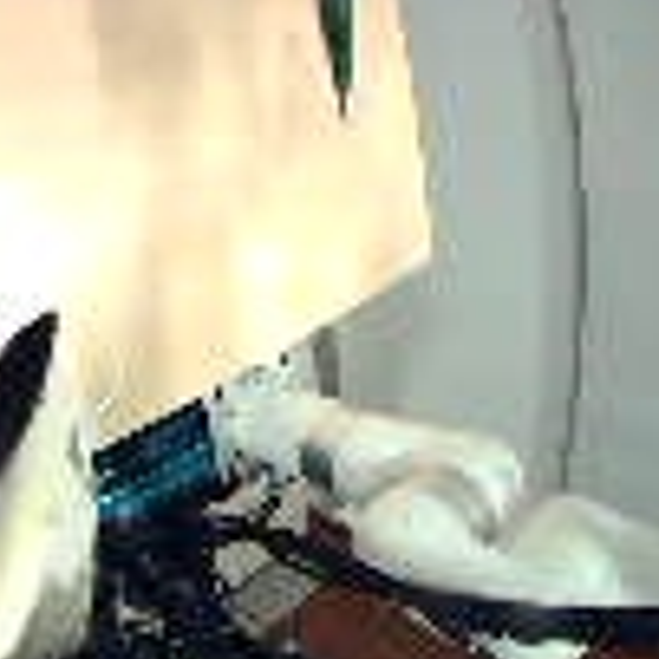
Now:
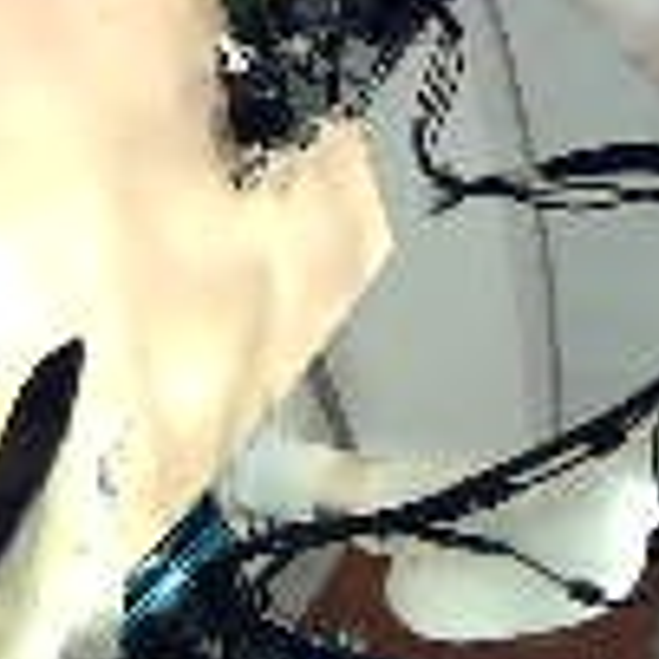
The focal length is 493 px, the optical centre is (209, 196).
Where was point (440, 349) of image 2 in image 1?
[456, 406]
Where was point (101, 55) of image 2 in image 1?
out of view
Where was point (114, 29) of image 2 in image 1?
out of view
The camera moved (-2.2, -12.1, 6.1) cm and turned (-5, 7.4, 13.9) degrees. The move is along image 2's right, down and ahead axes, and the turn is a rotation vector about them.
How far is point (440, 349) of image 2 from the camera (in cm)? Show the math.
Same point in image 1: (456, 406)
Lens distortion: too large to triangulate
Estimated depth ≈ 127.8 cm
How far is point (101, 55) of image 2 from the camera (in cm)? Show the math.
Same point in image 1: out of view, so can't triangulate
Estimated depth ≈ 39.9 cm
